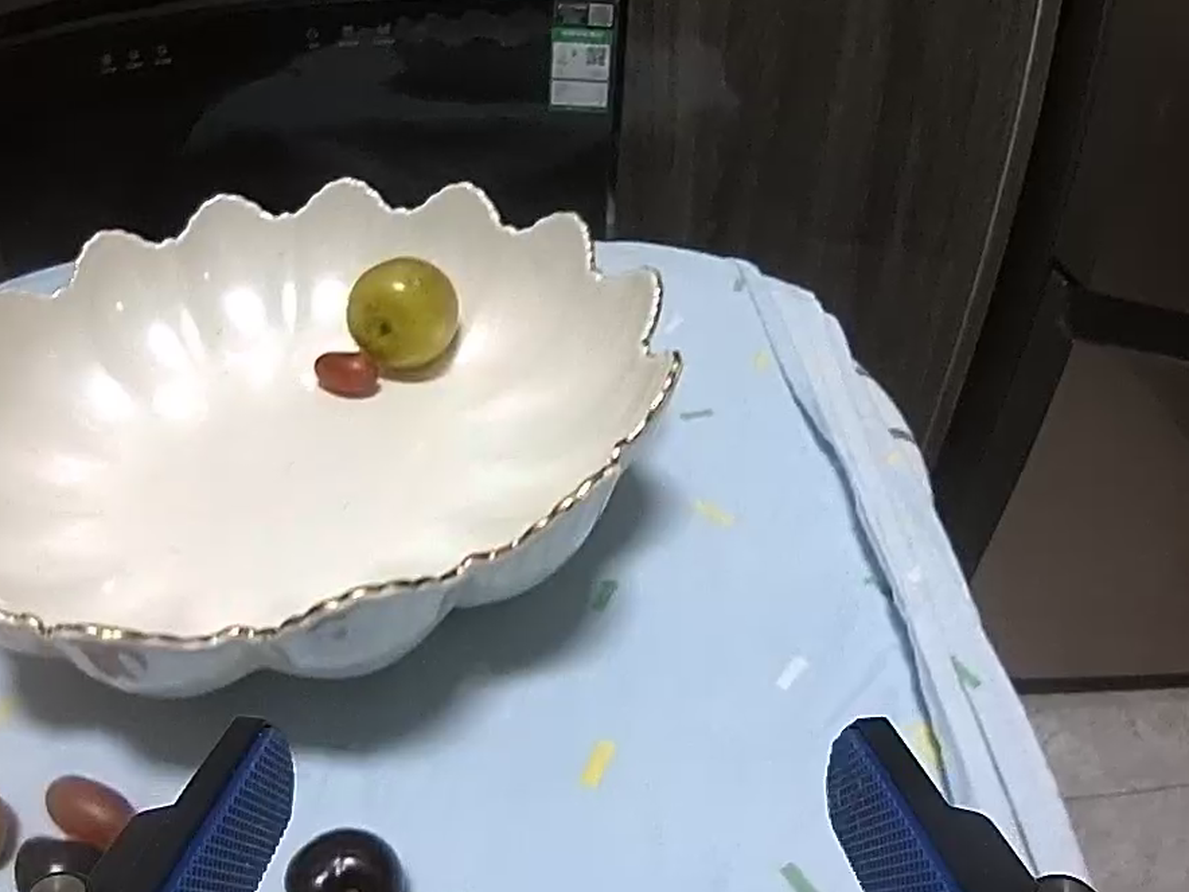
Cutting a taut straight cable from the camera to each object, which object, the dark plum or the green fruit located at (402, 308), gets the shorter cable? The dark plum
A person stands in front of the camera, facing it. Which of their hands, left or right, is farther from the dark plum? Left
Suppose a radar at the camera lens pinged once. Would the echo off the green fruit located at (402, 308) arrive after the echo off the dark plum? Yes
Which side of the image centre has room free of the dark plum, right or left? Right
